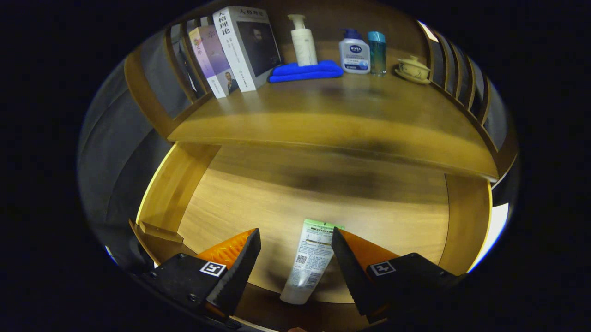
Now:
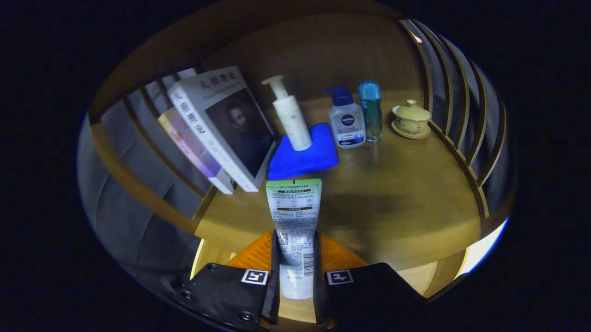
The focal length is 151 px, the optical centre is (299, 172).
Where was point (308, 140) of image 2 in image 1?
[315, 61]
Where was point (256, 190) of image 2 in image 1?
[253, 88]
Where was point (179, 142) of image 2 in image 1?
[197, 46]
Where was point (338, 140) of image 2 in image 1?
[344, 63]
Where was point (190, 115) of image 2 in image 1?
[223, 23]
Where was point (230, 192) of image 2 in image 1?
[224, 94]
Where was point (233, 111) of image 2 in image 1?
[255, 30]
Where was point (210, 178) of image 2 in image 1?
[210, 77]
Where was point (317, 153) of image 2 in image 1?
[324, 66]
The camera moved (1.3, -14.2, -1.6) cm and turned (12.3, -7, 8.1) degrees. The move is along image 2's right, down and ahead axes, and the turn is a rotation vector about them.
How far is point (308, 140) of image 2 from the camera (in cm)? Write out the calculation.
Same point in image 1: (315, 61)
Lens distortion: too large to triangulate
Estimated depth ≈ 28.9 cm
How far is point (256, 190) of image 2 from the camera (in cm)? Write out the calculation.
Same point in image 1: (253, 88)
Lens distortion: too large to triangulate
Estimated depth ≈ 28.1 cm
